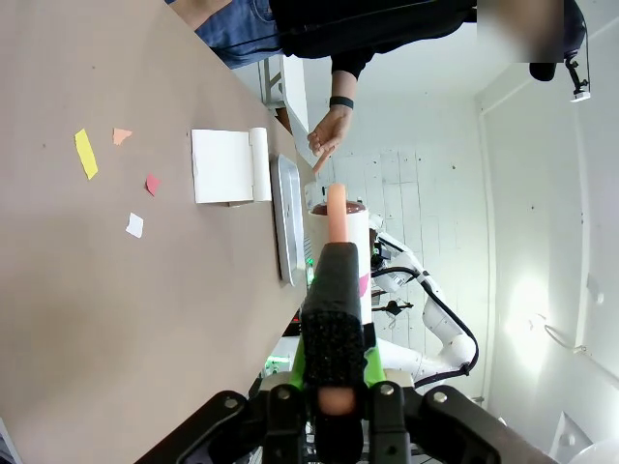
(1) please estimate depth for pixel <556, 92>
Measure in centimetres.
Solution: 198.5 cm
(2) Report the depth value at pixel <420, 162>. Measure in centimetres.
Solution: 379.4 cm
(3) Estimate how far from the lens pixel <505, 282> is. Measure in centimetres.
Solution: 325.8 cm
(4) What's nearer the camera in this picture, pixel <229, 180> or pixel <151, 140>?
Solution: pixel <151, 140>
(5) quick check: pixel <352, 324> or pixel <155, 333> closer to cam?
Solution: pixel <352, 324>
